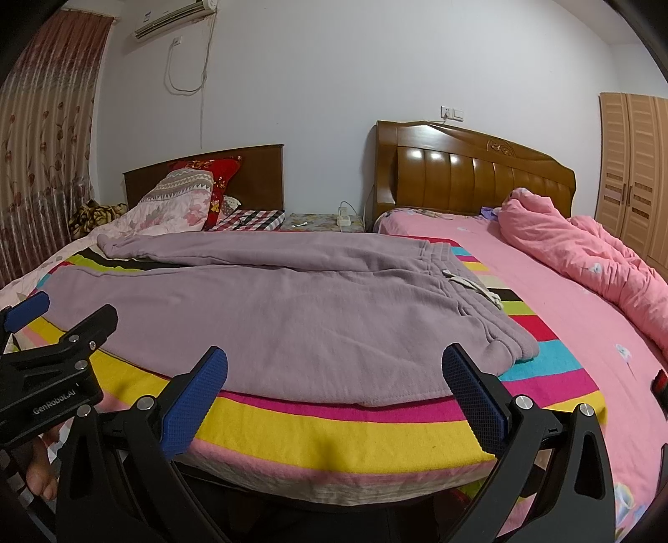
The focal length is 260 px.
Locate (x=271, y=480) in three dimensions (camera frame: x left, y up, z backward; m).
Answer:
(0.049, -0.150, -0.142)

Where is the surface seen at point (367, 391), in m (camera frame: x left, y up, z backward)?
(-0.024, -0.094, -0.196)

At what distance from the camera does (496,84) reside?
124.7 cm

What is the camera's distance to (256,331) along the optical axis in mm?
274

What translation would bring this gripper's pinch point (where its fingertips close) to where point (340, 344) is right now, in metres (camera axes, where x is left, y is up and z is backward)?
(-0.001, -0.032, -0.126)

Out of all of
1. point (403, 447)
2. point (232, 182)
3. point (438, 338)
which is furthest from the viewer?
point (232, 182)

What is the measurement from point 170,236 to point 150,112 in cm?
183.3

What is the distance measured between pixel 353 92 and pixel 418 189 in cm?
80.2

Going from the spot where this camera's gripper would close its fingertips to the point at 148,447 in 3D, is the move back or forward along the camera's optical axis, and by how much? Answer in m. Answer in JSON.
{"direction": "back", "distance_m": 0.087}

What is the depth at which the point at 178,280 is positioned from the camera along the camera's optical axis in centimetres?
37.2

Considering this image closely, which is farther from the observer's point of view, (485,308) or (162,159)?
(162,159)

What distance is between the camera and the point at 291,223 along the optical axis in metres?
1.526

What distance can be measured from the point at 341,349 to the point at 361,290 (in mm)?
121

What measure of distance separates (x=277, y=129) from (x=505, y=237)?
1539 millimetres

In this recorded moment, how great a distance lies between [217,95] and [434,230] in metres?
1.740

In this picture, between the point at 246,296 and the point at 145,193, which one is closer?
the point at 246,296

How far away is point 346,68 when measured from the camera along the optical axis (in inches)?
51.93

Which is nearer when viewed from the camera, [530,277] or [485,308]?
[485,308]

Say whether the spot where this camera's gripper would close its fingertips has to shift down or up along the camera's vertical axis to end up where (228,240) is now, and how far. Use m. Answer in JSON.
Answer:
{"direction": "up", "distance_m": 0.118}

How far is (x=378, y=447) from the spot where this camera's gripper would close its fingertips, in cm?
9.6

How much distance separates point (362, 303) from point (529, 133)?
215.1 centimetres

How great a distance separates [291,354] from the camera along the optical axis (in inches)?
9.48

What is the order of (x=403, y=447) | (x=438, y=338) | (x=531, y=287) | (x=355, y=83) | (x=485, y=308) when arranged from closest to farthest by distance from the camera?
(x=403, y=447) < (x=438, y=338) < (x=485, y=308) < (x=531, y=287) < (x=355, y=83)

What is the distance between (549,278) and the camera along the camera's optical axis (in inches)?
26.15

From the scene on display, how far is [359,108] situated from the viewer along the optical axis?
4.759ft

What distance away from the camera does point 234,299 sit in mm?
334

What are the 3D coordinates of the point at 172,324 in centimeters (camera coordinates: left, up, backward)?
(20.8, -5.9, -27.2)
